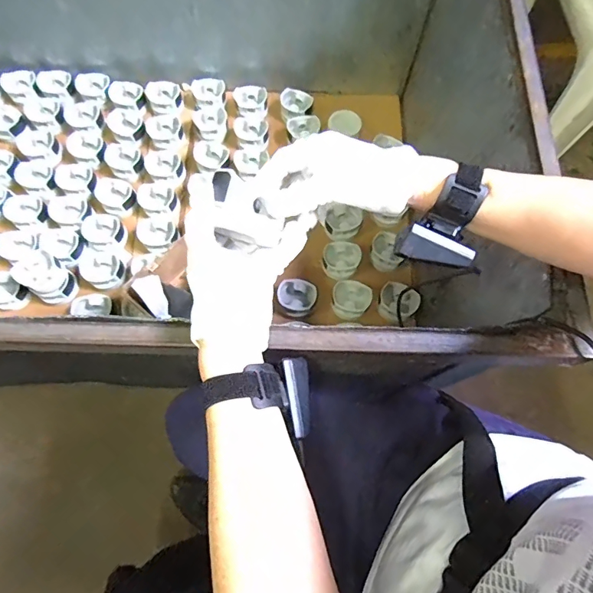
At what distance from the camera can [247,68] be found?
1018 millimetres

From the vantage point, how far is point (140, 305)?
2.462ft

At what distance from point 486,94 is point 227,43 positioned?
0.622 meters

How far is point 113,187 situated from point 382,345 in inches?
30.15

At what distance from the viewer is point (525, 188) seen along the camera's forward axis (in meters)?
0.365

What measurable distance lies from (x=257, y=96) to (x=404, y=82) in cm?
34.5

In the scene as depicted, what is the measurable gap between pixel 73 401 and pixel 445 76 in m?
1.054

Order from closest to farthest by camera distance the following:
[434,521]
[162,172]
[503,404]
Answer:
[434,521] < [162,172] < [503,404]

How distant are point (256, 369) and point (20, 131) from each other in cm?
96.1

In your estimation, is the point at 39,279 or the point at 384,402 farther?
the point at 39,279

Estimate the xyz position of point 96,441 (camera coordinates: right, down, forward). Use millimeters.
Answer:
(-473, 343, 1024)

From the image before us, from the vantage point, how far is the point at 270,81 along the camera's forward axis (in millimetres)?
1029

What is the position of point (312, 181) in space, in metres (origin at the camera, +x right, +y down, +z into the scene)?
(0.015, -0.106, 0.403)

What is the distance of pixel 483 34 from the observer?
62.4cm

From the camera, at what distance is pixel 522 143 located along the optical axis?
49.8 centimetres

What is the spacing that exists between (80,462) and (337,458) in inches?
31.73

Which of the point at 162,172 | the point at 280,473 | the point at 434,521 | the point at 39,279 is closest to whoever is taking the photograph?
the point at 280,473

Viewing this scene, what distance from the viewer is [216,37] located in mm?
947

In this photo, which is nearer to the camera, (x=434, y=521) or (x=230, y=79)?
(x=434, y=521)

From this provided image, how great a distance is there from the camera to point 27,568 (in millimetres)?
923

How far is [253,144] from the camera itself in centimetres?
98.0

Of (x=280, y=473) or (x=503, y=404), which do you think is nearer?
(x=280, y=473)

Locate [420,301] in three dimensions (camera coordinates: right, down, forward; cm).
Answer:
(24.0, 1.0, 83.4)
